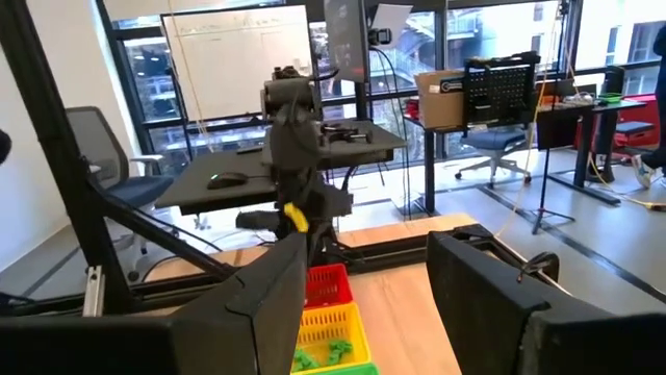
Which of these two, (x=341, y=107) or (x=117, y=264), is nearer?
(x=117, y=264)

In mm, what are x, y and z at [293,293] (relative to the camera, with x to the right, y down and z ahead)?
(-12, 27, 86)

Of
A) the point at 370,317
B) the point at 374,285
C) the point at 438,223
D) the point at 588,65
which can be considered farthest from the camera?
the point at 588,65

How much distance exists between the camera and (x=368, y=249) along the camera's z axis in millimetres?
719

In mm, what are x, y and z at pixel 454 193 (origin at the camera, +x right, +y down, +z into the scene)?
(1096, 59, 3214)

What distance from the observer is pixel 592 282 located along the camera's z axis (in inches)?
73.43

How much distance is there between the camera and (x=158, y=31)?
3073 mm

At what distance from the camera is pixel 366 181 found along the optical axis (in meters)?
3.650

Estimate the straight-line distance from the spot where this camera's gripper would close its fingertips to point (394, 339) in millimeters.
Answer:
449

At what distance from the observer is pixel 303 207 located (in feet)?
1.550

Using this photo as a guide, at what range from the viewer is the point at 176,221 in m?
2.981

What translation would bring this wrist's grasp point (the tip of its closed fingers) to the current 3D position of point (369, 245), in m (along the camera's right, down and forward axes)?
(0.055, 0.108, 0.621)

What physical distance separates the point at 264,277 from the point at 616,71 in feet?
13.108

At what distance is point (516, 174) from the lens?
3.439 metres

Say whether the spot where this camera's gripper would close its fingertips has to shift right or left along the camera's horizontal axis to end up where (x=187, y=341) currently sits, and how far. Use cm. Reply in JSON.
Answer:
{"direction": "left", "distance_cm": 2.8}

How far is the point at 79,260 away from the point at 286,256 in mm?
3166

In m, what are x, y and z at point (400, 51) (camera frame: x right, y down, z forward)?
(0.631, -1.411, 3.497)

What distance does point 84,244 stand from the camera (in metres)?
0.554

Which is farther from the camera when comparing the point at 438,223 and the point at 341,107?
the point at 341,107

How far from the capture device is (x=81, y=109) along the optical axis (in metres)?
2.280

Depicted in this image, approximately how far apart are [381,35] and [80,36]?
289.2 cm

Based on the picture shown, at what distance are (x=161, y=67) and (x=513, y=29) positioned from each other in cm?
359.5

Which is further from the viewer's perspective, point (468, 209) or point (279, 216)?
point (468, 209)

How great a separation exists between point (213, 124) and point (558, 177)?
327.0 centimetres

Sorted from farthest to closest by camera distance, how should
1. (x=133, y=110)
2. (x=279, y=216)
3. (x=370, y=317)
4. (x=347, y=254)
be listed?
(x=133, y=110) > (x=347, y=254) > (x=370, y=317) > (x=279, y=216)

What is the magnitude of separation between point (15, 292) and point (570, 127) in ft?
14.463

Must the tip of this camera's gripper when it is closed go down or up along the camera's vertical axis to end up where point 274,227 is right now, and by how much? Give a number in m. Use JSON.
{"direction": "down", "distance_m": 0.034}
